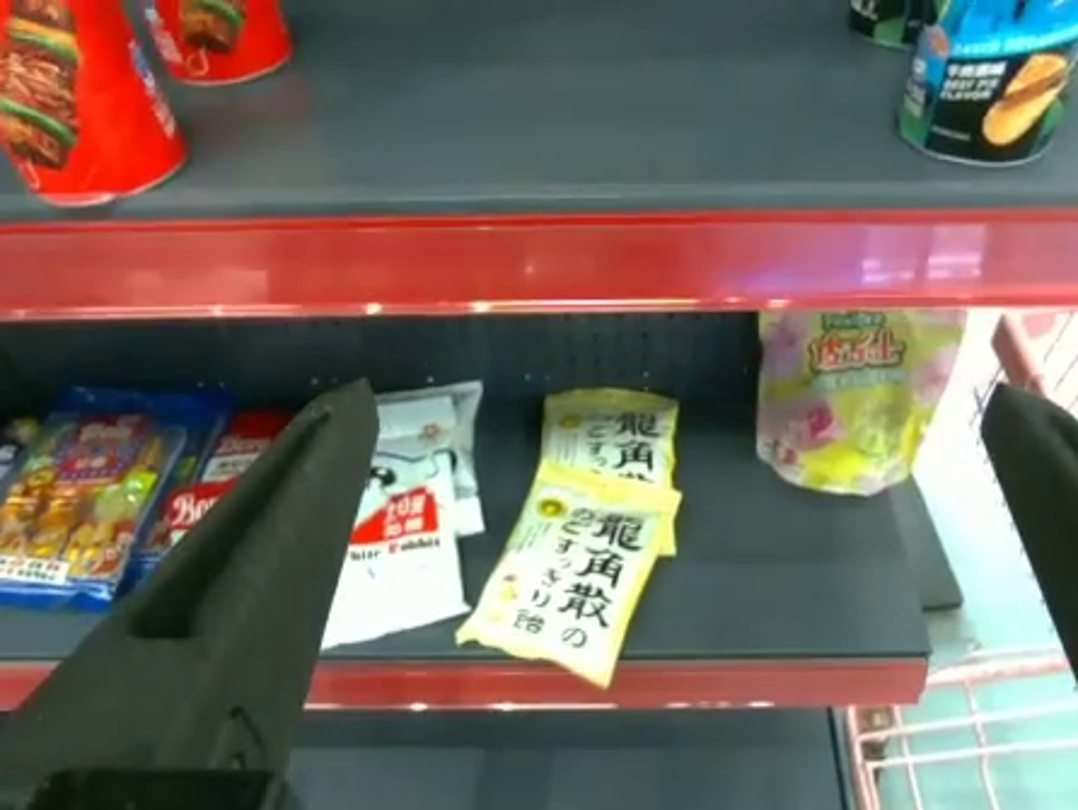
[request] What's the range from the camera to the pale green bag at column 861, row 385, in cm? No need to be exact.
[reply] 69 centimeters or so.
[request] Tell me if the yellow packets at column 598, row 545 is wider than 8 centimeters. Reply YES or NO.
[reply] YES
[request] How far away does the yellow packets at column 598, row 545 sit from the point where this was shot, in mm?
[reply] Close to 681 millimeters.
